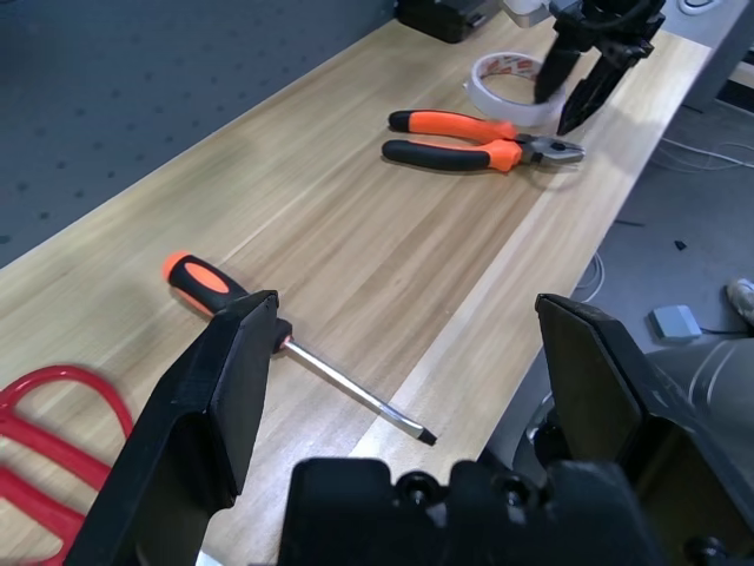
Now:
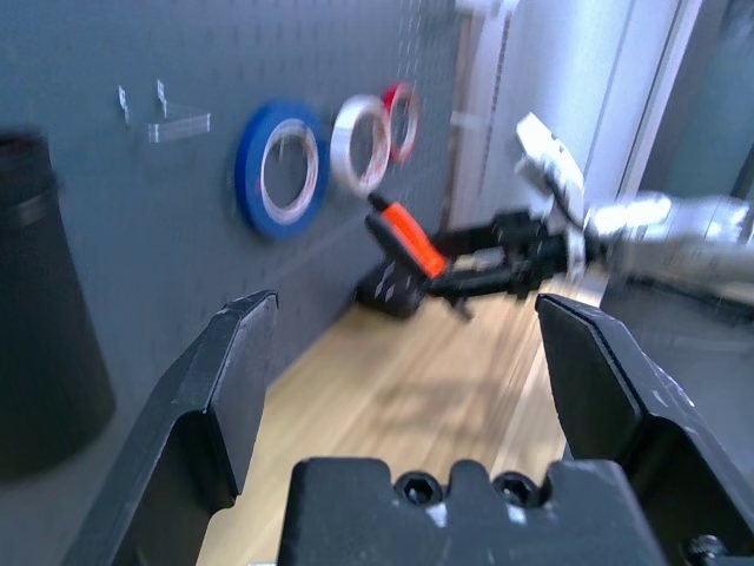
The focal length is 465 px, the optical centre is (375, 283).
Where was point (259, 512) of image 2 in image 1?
[258, 210]
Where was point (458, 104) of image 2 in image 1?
out of view
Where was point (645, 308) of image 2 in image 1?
[723, 124]
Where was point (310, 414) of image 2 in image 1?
[326, 123]
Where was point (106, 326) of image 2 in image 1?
out of view
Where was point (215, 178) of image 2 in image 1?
out of view
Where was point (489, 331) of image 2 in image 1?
hidden
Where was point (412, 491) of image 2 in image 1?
on the gripper
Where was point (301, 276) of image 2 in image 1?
out of view
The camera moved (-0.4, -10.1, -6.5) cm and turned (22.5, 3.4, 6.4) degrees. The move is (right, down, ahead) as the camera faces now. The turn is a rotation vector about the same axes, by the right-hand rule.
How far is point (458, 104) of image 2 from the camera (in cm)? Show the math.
Match in image 1: out of view, so can't triangulate
Depth ≈ 78.3 cm
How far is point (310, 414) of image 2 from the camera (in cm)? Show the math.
Match in image 1: (326, 123)
Lens distortion: small
Corrected for the turn = (326, 123) rotated by (-22.5, -3.4, -6.4) degrees = (294, 318)
Shift in y = 318 - 414 = -96 px
Pixels from centre = 318 - 283 = 35 px
Depth = (focal length × move down - pixels from centre × move ahead) / shift = (465 × (-10.1) - 35 × (-6.5)) / (-96) = (-4696.5 - (-227.5)) / (-96) = -4469 / (-96) = 46.6 cm
